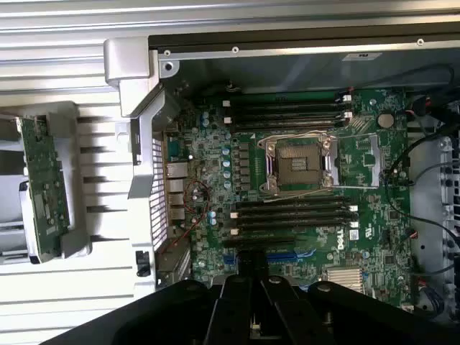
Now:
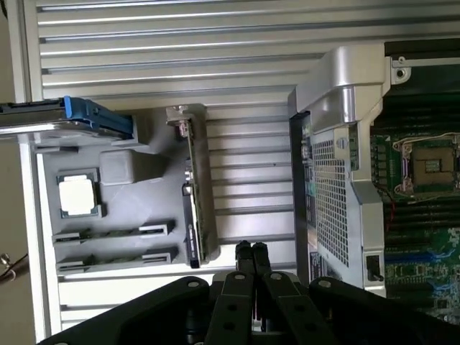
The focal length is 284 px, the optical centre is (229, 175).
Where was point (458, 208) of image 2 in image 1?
[325, 207]
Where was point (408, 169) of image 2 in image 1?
[273, 167]
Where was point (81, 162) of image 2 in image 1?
out of view
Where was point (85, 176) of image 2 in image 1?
out of view
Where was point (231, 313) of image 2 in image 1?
on the gripper
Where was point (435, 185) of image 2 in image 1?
[302, 183]
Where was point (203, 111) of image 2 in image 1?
[73, 108]
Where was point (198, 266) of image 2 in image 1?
[37, 262]
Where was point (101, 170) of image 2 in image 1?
out of view
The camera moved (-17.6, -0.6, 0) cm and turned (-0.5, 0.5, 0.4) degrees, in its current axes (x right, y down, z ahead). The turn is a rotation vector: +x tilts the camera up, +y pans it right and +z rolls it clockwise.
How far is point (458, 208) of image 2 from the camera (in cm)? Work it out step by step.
Match in image 1: (325, 207)
Lens distortion: small
Corrected for the turn = (325, 207) rotated by (0.5, -0.5, -0.4) degrees = (322, 204)
Shift in x = 322 - 458 = -136 px
Pixels from centre = 322 - 229 = 93 px
Depth = (focal length * move right - pixels from centre * move ahead) / shift = (284 * (-17.6) - 93 * 0) / (-136) = (-4998.4 - 0) / (-136) = -4998.4 / (-136) = 36.8 cm
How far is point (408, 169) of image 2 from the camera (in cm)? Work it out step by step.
Match in image 1: (273, 167)
Lens distortion: small
Corrected for the turn = (273, 167) rotated by (0.5, -0.5, -0.4) degrees = (270, 164)
Shift in x = 270 - 408 = -138 px
Pixels from centre = 270 - 229 = 41 px
Depth = (focal length * move right - pixels from centre * move ahead) / shift = (284 * (-17.6) - 41 * 0) / (-138) = (-4998.4 - 0) / (-138) = -4998.4 / (-138) = 36.2 cm
